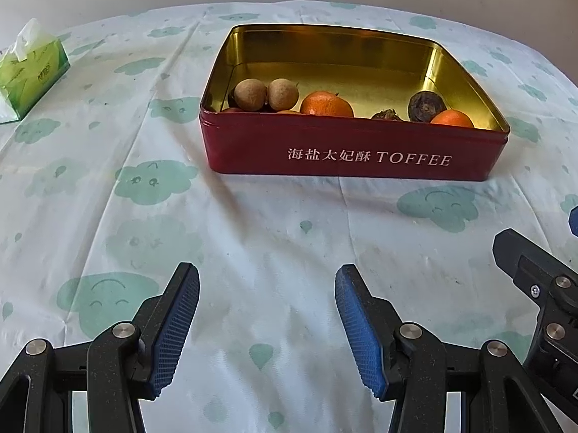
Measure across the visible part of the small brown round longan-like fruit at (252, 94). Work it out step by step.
True size: about 2.4 cm
Opposite edges: (233, 94), (266, 94)
Size in pixels = 266 - 233 = 33 px
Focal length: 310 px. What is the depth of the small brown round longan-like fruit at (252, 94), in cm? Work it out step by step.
Distance = focal length * true size / size in pixels = 310 * 2.4 / 33 = 22.5 cm
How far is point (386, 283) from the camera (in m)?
0.164
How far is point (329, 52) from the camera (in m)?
0.322
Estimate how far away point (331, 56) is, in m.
0.326
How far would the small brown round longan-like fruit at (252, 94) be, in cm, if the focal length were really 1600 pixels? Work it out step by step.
Distance = focal length * true size / size in pixels = 1600 * 2.4 / 33 = 116.4 cm
